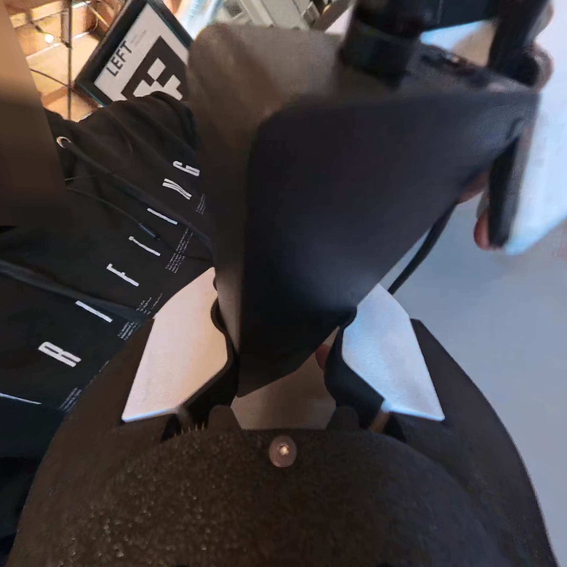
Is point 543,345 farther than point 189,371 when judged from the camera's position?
Yes

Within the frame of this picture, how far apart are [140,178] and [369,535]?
1.142 feet

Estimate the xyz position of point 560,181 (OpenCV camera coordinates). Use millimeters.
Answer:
(47, -18, 41)

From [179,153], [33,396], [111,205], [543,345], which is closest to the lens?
[543,345]

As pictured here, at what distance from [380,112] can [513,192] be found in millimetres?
33

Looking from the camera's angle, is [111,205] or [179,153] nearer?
[111,205]

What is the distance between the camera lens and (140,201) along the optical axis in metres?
0.274

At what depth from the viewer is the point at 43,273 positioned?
216 millimetres

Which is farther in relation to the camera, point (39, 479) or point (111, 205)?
point (111, 205)

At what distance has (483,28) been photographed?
0.208 ft

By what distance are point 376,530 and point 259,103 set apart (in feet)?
0.219

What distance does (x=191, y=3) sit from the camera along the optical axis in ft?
12.984

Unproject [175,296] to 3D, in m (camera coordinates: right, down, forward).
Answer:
(-0.046, 0.005, 0.102)

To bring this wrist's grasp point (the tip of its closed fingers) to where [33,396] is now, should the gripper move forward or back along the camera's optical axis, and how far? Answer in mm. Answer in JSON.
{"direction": "forward", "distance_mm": 53}

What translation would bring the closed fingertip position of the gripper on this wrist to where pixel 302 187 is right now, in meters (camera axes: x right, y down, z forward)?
(0.003, -0.006, -0.109)

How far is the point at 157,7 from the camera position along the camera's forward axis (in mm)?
499

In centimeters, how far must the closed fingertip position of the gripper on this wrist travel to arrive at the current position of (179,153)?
28.3

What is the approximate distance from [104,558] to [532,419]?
15.7cm

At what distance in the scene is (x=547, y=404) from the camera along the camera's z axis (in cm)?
10.6

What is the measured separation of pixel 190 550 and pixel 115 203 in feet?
1.014

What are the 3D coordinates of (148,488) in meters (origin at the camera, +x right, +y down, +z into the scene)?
(-0.025, 0.038, 0.044)

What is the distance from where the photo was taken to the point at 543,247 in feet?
0.472

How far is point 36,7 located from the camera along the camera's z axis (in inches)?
113.77

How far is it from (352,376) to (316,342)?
3.5 cm

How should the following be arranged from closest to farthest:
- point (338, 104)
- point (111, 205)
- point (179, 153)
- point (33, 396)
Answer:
point (338, 104), point (33, 396), point (111, 205), point (179, 153)

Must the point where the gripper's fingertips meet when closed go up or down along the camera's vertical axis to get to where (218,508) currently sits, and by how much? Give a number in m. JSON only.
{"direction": "down", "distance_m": 0.048}

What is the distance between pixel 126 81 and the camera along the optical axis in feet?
1.731
